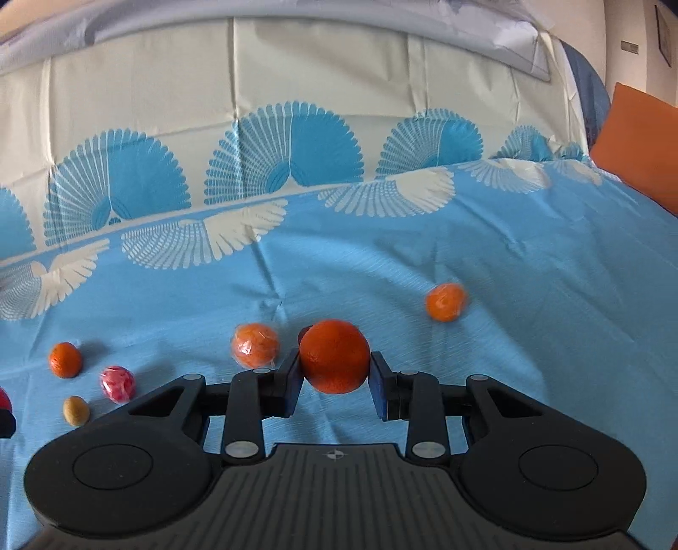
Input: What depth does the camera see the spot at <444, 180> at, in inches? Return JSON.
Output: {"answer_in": 20.5}
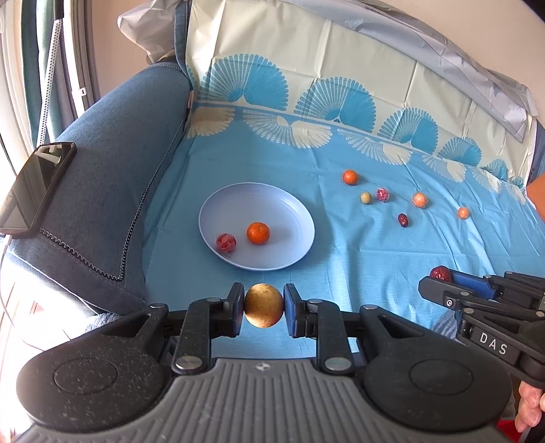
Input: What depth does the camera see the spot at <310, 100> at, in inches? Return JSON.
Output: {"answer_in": 27.3}
